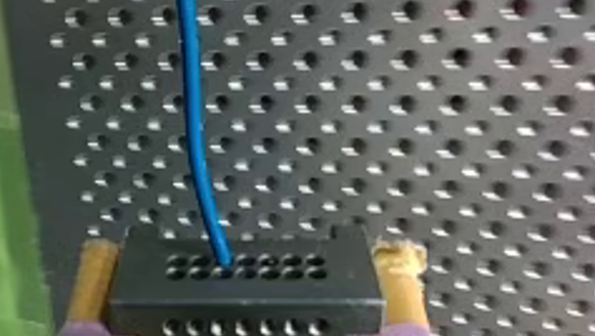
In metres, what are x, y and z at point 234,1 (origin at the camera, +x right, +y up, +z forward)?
(-0.026, 0.068, 0.308)

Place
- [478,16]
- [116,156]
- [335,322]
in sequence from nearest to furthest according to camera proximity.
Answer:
[335,322]
[478,16]
[116,156]

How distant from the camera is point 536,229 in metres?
0.345

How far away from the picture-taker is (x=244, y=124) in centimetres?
33.8

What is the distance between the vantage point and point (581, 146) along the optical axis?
31.9 cm

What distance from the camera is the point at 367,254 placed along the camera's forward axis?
12.2 cm

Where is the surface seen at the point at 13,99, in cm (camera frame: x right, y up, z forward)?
(-13.3, 3.2, 34.5)

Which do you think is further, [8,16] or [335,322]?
[8,16]

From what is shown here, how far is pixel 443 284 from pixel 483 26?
12.5 centimetres

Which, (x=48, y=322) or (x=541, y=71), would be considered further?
(x=48, y=322)

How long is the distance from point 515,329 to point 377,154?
4.40 inches

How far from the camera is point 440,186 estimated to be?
33.9 centimetres

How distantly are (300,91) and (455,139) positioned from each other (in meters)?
0.069

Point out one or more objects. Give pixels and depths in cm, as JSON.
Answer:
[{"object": "black connector", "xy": [244, 299], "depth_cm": 11.3}]

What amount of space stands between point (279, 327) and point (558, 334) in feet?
0.933

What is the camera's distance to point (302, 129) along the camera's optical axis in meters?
0.332

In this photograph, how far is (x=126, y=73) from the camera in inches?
13.01

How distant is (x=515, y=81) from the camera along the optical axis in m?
0.309
